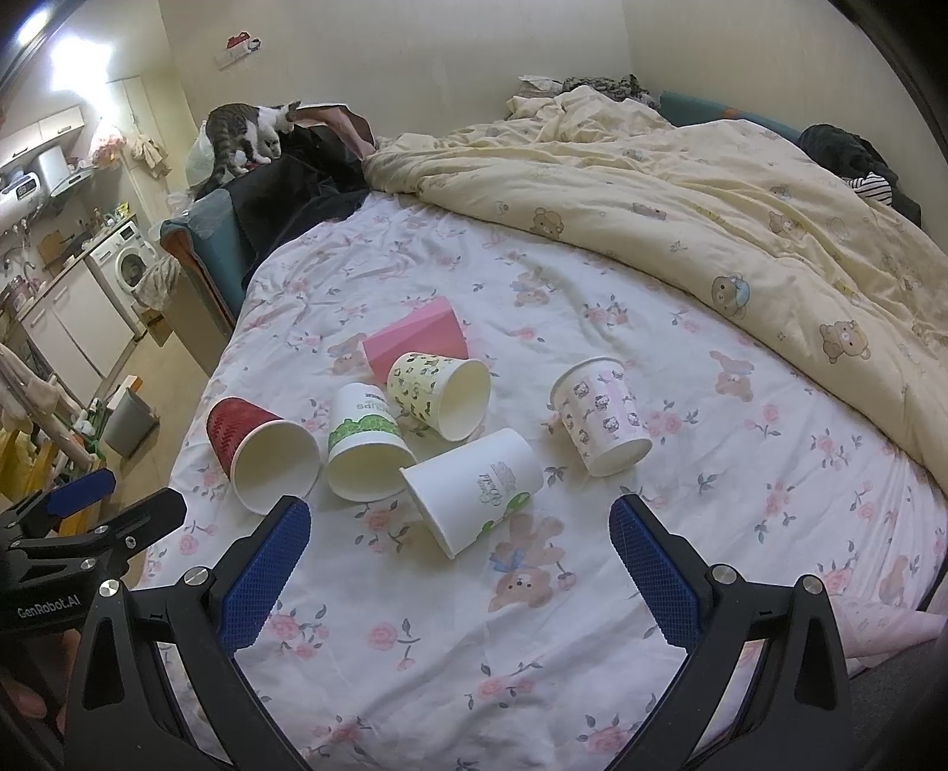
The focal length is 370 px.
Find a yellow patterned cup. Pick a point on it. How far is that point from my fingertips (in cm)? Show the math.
Where the fingertips would meet: at (462, 495), depth ≈ 12.9 cm
Yellow patterned cup: at (441, 392), depth ≈ 28.1 cm
Ahead = object depth − fingertip depth = 28.1 − 12.9 = 15.2 cm
Right of the fingertips ≈ -1.5 cm
Down from the fingertips ≈ -3.8 cm
Total distance = √(ahead² + right² + down²) = √(15.2² + (-1.5)² + (-3.8)²) = 15.7 cm
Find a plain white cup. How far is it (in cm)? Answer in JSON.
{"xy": [474, 487], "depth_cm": 22.0}
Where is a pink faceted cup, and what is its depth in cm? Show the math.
Position in the image: (414, 338)
Edge pixels: (366, 356), (459, 325)
Apparent size = √((459 − 366)² + (356 − 325)²) = 98 px
Physical size ≈ 9.6 cm
Depth = focal length × physical size / apparent size = 370 × 9.6 / 98 = 36.2 cm
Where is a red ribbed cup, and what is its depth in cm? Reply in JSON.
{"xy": [260, 457], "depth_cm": 28.7}
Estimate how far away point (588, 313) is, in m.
0.391
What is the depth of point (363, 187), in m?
0.943
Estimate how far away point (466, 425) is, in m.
0.314
